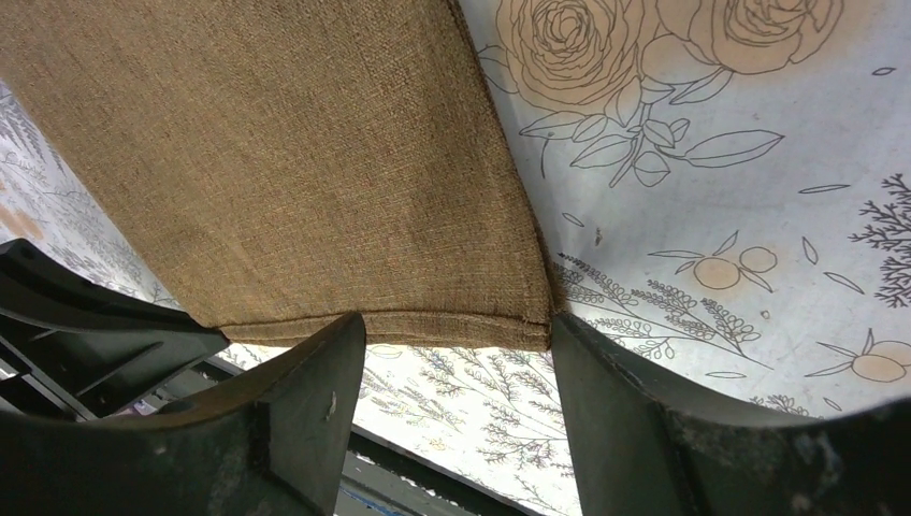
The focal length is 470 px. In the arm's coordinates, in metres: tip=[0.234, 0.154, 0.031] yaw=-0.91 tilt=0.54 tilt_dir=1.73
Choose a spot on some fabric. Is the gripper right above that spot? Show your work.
Fabric: at (273, 131)
Going straight down, the gripper lands at: (488, 280)
Offset right in the picture ≈ -0.092 m
Offset up in the picture ≈ 0.040 m
Picture right, in the arm's axes = (cos(yaw), sin(yaw)) = (cos(-0.91), sin(-0.91)) = (0.614, -0.790)
Picture up, in the arm's axes = (-sin(yaw), cos(yaw)) = (0.790, 0.614)
Move = offset right × picture right + offset up × picture up = -0.092 × (0.614, -0.790) + 0.040 × (0.790, 0.614) = (-0.025, 0.097) m
New position = tip + move = (0.234, 0.154) + (-0.025, 0.097) = (0.209, 0.251) m
Length of the move = √((-0.025)² + 0.097²) = 0.100 m
Lined up (within 0.02 m)? 0.100 ≥ 0.02, so no
